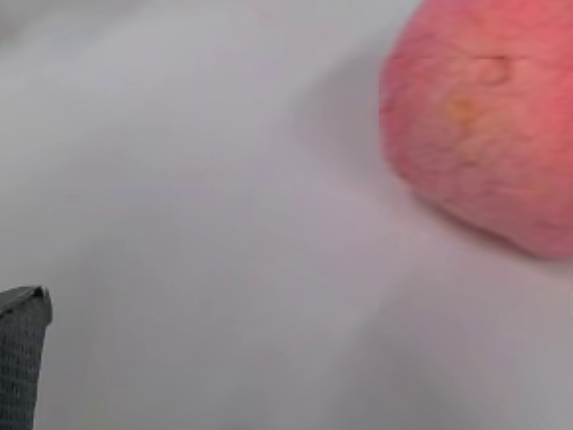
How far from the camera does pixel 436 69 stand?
0.509 ft

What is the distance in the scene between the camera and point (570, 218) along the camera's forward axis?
152mm

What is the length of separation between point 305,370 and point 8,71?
137 millimetres

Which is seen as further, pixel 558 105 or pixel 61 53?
pixel 61 53

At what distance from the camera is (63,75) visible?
0.738 feet

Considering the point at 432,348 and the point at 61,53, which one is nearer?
the point at 432,348

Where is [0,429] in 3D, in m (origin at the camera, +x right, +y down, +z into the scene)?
(-0.031, 0.023, 0.080)

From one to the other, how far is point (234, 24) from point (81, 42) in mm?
48

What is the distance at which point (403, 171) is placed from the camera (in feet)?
0.561

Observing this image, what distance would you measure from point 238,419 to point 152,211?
2.41 inches

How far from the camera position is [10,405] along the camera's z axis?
8.4cm

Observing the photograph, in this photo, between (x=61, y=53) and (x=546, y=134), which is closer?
(x=546, y=134)

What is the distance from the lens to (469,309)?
0.159 m

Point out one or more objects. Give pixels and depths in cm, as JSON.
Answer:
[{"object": "peach", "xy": [550, 89], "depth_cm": 14.2}]

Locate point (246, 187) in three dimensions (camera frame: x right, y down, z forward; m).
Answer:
(-0.010, -0.006, 0.187)

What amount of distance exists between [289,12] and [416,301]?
12.9 centimetres

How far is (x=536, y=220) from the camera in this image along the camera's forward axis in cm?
15.5

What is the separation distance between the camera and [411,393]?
0.142 meters
